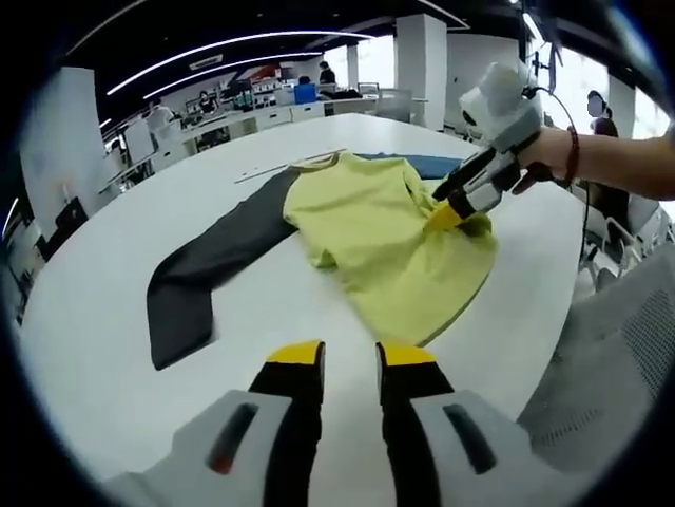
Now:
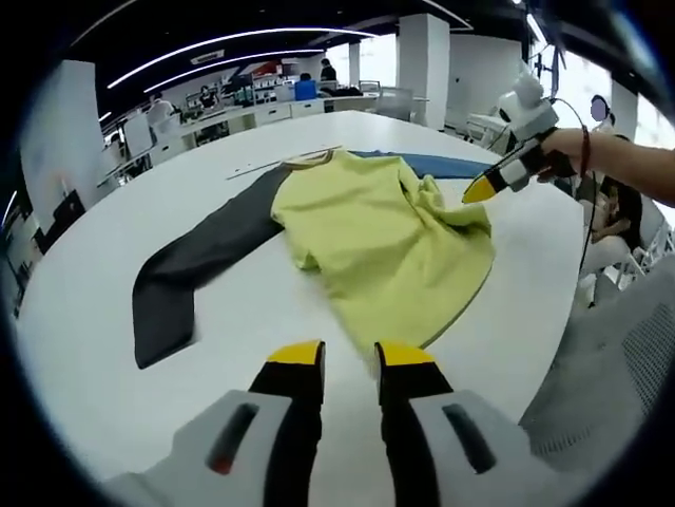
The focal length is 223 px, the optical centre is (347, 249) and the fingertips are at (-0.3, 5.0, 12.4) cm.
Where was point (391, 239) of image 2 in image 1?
[401, 237]
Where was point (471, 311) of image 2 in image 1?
[476, 303]
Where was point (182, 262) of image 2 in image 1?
[196, 264]
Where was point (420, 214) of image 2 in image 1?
[425, 214]
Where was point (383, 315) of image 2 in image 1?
[396, 308]
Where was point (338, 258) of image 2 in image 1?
[352, 255]
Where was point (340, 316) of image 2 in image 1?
[357, 309]
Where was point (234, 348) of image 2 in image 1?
[254, 345]
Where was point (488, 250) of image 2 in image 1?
[490, 245]
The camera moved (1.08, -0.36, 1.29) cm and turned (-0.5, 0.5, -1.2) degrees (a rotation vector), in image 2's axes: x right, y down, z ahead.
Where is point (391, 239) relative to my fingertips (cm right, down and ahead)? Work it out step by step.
In image 1: (401, 237)
Lens distortion: small
With the camera's turn undone = (401, 237) rotated by (0.5, -0.5, 1.2) degrees = (399, 236)
Shift in x = 399 - 391 = 8 px, too small to triangulate
Estimated depth ~ 22.5 cm
Right of the camera = (x - centre x) * depth / focal length = (391 - 347) * 22.5 / 223 = 4.4 cm
Down from the camera = (y - centre y) * depth / focal length = (239 - 249) * 22.5 / 223 = -1.0 cm
Offset = (right, down, depth) - fingertips = (4.4, -1.0, 22.5) - (-0.3, 5.0, 12.4) = (4.7, -6.0, 10.1) cm
Between the fingers? no
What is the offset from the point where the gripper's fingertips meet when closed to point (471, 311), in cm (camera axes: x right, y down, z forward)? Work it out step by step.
In image 1: (476, 303)
Lens distortion: too large to triangulate
Estimated depth ~ 17.0 cm
Right of the camera ~ 11.0 cm
Down from the camera ~ 5.4 cm
Offset = (right, down, depth) - fingertips = (11.0, 5.4, 17.0) - (-0.3, 5.0, 12.4) = (11.3, 0.4, 4.6) cm
Between the fingers? no
